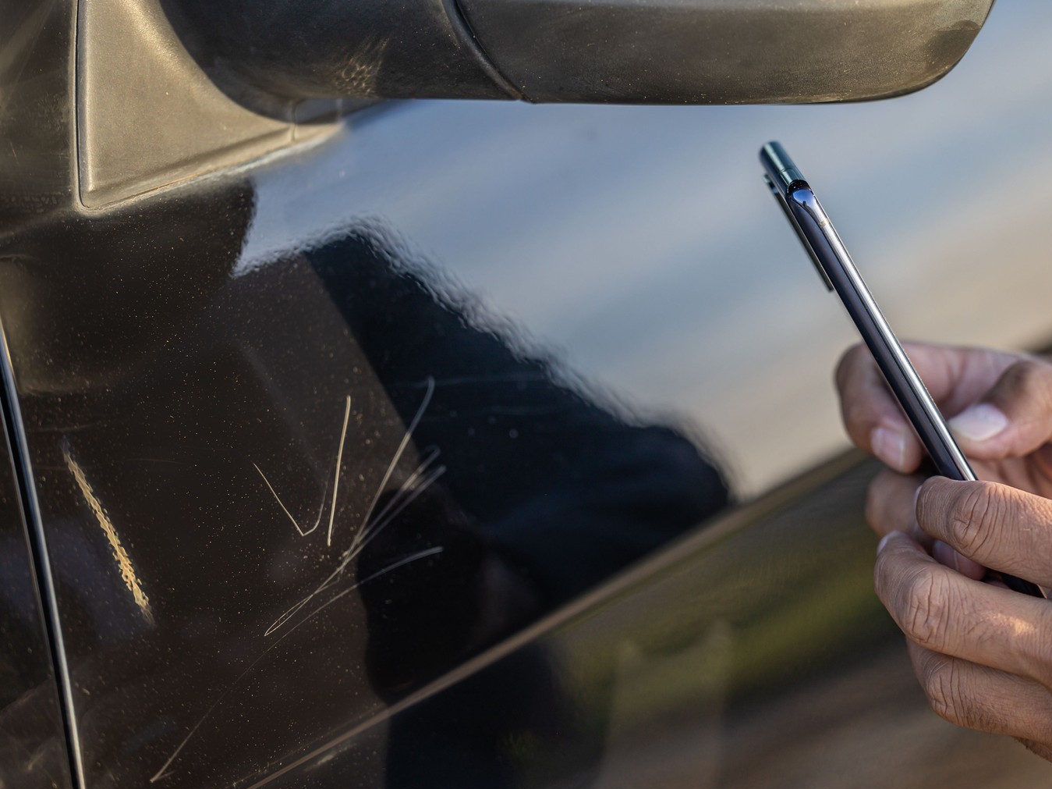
> Roughly how long would you say the smartphone at pixel (867, 318) is in cm? Leave out the unit.
15.2
